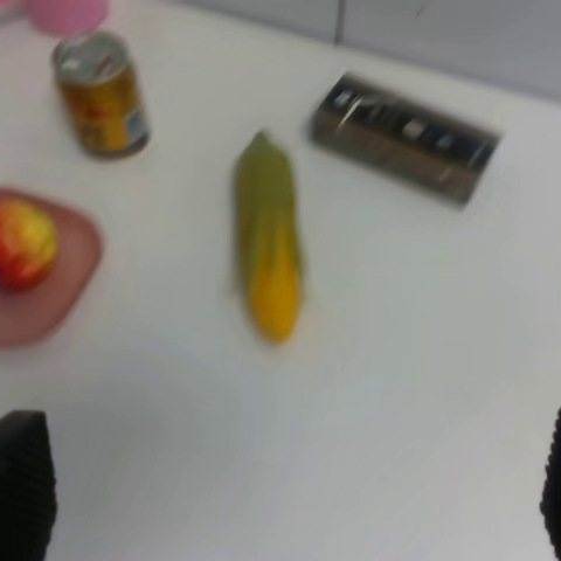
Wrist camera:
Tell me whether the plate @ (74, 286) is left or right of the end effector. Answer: left
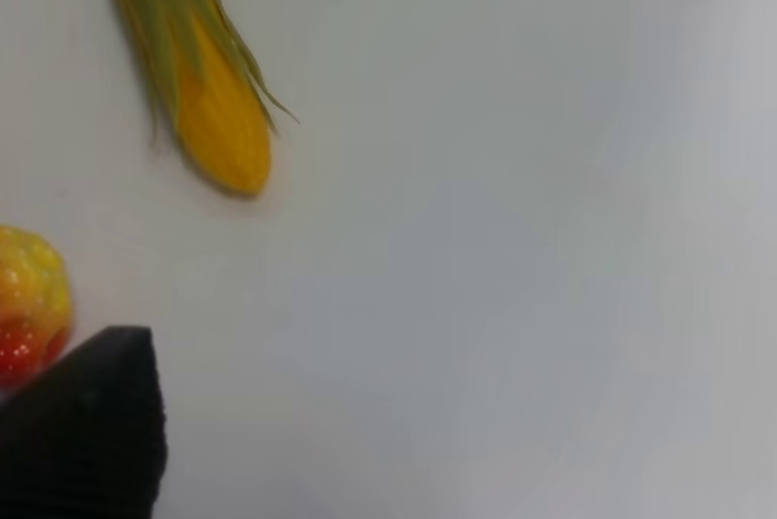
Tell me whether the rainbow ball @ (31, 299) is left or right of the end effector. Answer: left
